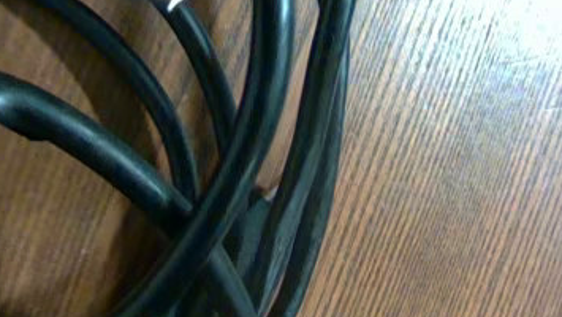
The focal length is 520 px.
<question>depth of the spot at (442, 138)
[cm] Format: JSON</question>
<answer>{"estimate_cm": 14.4}</answer>
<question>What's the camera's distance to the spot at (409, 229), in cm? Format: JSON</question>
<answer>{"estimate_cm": 14.2}</answer>
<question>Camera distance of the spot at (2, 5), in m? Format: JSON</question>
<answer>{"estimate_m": 0.117}</answer>
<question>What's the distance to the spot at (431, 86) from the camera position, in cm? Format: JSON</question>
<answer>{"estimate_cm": 14.3}</answer>
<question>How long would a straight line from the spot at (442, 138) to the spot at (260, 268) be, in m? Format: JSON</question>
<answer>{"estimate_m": 0.066}</answer>
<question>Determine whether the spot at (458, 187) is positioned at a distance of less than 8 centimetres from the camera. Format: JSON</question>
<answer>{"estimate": false}</answer>
